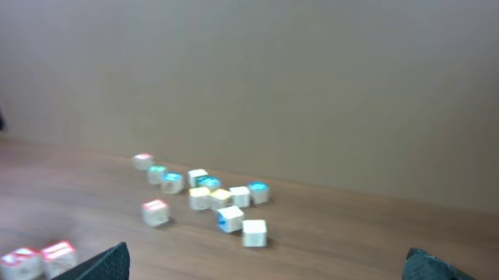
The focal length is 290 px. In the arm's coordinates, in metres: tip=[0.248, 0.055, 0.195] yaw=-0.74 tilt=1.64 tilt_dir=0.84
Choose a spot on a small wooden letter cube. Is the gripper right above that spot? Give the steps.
Small wooden letter cube: pixel (155, 209)
Spot straight below the gripper: below the picture
Gap right in the picture: about -0.172 m
Gap up in the picture: about 0.319 m
Picture right, in the arm's axes = (cos(yaw), sin(yaw)) = (cos(-0.74), sin(-0.74)) = (0.738, -0.674)
Picture up, in the arm's axes = (-sin(yaw), cos(yaw)) = (0.674, 0.738)
Move = gap right * picture right + gap up * picture up = -0.172 * (0.738, -0.674) + 0.319 * (0.674, 0.738) = (0.088, 0.351) m
Goal = tip + move = (0.248, 0.055) + (0.088, 0.351) = (0.336, 0.406) m
Length of the move = sqrt(0.088^2 + 0.351^2) = 0.362 m
Lined up (within 0.02 m)? 0.362 >= 0.02, so no
